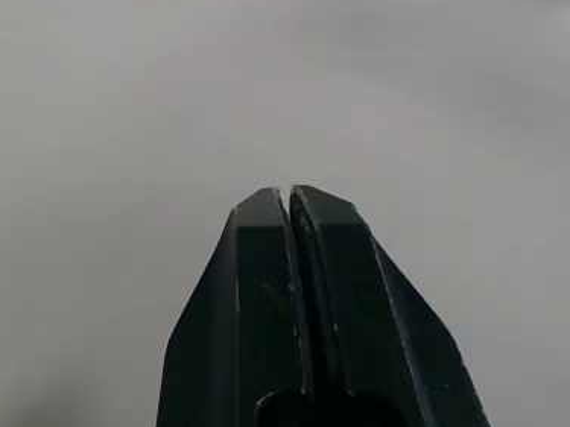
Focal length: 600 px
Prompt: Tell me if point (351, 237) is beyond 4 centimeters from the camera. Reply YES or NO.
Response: YES.

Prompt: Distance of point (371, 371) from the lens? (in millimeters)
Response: 62

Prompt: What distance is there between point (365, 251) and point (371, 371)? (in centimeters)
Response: 1.7

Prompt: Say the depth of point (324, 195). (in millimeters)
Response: 88

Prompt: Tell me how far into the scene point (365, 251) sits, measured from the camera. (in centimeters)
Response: 7.5

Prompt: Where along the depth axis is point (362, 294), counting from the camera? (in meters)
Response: 0.070

